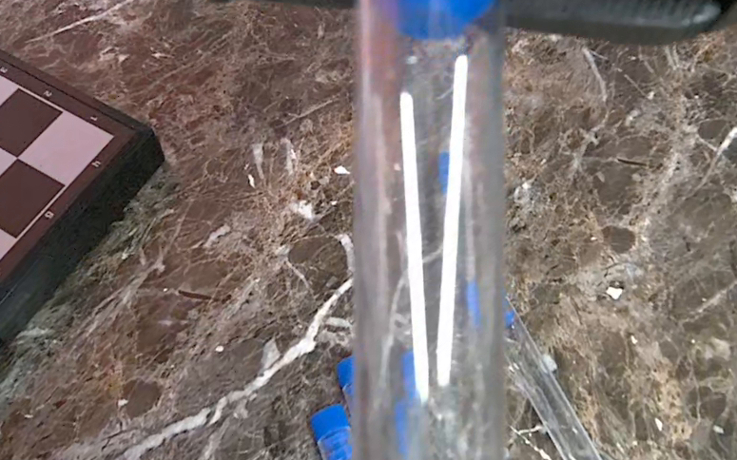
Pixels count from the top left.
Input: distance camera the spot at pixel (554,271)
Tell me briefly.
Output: In camera coordinates, the spot at pixel (554,271) has a depth of 32.8 centimeters.
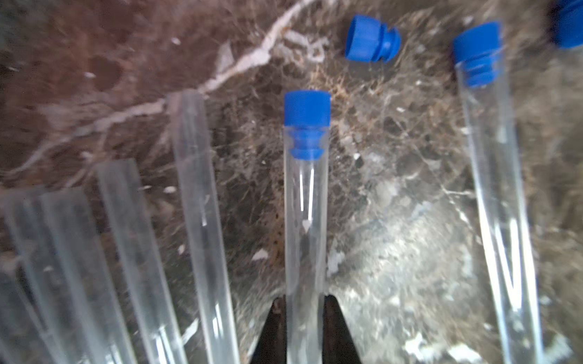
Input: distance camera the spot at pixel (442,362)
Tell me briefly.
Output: In camera coordinates, the spot at pixel (442,362) has a depth of 11.9 centimeters.
